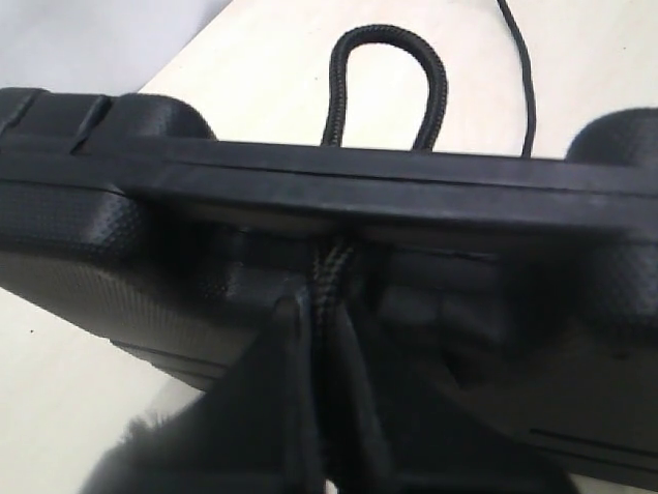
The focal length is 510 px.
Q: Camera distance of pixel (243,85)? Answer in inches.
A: about 19.7 inches
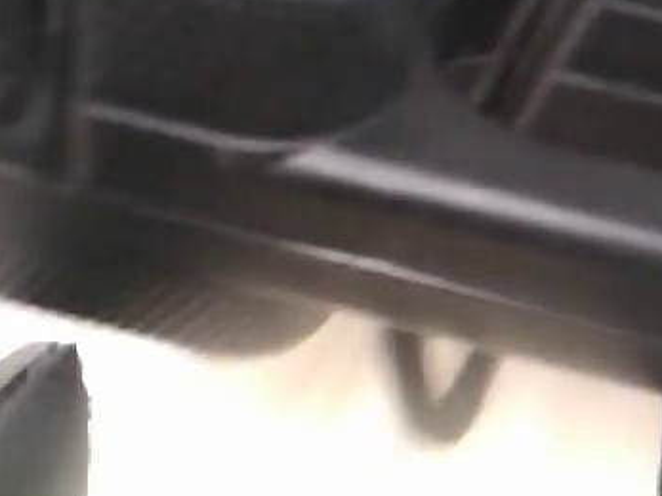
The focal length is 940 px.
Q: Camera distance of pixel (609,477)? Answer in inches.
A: about 9.1 inches
